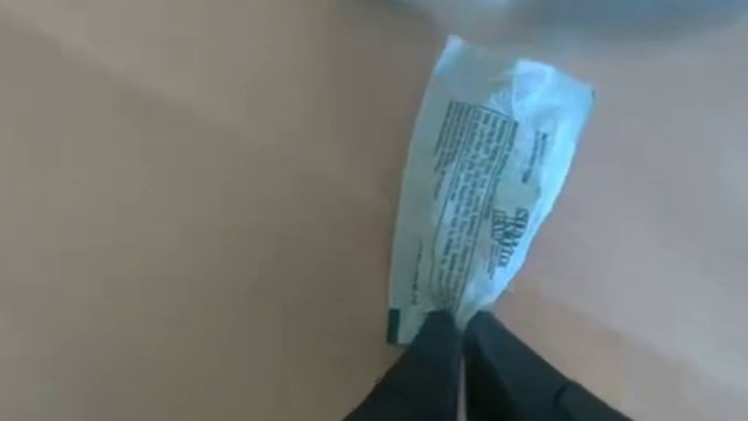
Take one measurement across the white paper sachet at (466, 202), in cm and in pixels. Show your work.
Real size ≈ 2.9 cm
Edges: (402, 180), (538, 227)
Size in pixels = √((538 − 402)² + (227 − 180)²) = 144 px
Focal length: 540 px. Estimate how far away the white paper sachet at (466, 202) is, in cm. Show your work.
Depth = focal length × real size ÷ size in pixels = 540 × 2.9 ÷ 144 = 10.9 cm
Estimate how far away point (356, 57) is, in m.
0.11
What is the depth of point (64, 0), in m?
0.10
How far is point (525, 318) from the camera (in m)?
0.11
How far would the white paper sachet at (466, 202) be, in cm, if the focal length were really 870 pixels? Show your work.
Depth = focal length × real size ÷ size in pixels = 870 × 2.9 ÷ 144 = 17.5 cm
